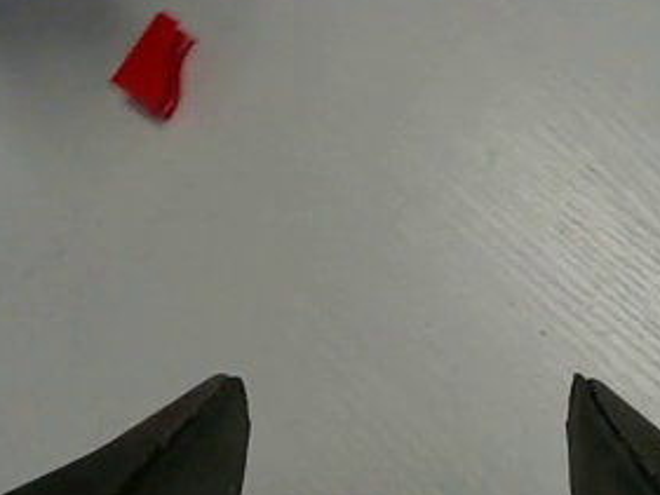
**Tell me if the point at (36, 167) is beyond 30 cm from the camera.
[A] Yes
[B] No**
[A] Yes

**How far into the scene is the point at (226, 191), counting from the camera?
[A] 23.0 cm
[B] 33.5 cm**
[B] 33.5 cm

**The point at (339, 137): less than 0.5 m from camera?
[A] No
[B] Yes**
[B] Yes

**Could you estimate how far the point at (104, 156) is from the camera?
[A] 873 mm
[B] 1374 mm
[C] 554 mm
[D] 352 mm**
[D] 352 mm

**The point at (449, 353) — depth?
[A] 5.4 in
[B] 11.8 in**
[B] 11.8 in

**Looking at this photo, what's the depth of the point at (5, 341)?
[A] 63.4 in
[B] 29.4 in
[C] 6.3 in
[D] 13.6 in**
[D] 13.6 in

